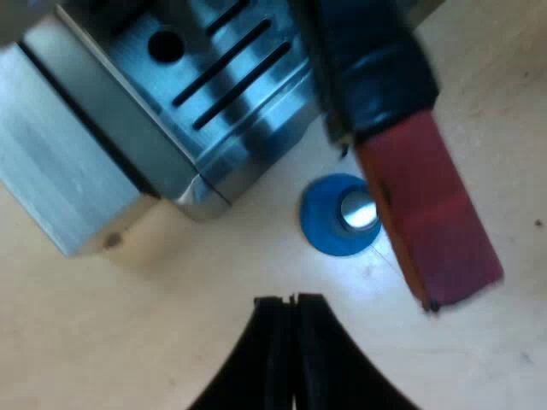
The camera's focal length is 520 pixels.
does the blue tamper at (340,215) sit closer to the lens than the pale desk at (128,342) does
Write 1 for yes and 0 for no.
1
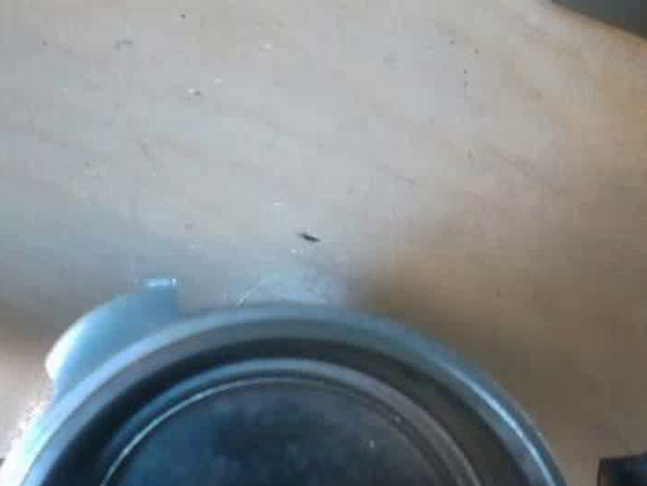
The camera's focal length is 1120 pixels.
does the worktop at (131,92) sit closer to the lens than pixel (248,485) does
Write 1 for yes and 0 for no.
0
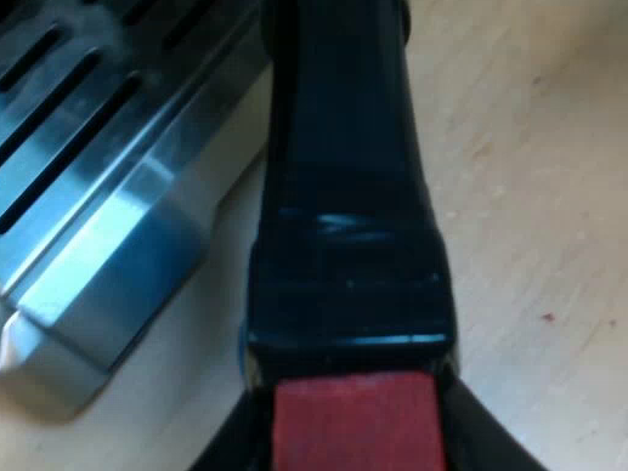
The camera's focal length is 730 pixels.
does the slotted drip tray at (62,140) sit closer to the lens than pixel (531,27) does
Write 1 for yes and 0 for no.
1
